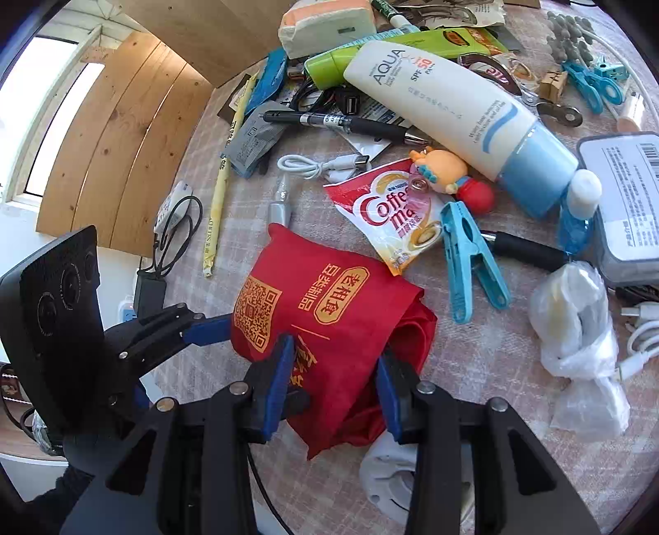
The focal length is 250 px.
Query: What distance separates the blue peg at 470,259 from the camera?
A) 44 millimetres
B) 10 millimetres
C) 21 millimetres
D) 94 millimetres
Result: D) 94 millimetres
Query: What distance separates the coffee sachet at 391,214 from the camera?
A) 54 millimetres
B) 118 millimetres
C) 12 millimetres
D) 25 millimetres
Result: B) 118 millimetres
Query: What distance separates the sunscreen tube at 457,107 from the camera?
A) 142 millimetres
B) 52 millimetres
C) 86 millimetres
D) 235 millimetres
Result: C) 86 millimetres
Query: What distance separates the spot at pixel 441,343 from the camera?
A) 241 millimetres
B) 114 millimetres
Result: B) 114 millimetres
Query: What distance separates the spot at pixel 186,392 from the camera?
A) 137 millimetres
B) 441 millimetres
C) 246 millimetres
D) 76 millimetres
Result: C) 246 millimetres
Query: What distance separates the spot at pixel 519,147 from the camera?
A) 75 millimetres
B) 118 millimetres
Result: A) 75 millimetres
